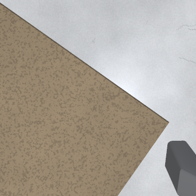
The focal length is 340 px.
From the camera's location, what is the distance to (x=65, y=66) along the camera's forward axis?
0.638 feet

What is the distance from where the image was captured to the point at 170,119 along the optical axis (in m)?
0.227

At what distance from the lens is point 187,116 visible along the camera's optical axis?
0.228m

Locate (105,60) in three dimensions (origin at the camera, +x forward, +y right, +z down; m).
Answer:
(0.222, 0.005, -0.024)

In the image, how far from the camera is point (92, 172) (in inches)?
7.75

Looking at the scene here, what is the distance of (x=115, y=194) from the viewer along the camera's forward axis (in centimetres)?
19.8

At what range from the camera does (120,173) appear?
199mm

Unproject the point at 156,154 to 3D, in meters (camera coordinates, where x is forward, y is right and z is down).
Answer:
(0.227, 0.037, 0.036)

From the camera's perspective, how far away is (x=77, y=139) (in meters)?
0.196

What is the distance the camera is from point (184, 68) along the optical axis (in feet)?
0.747
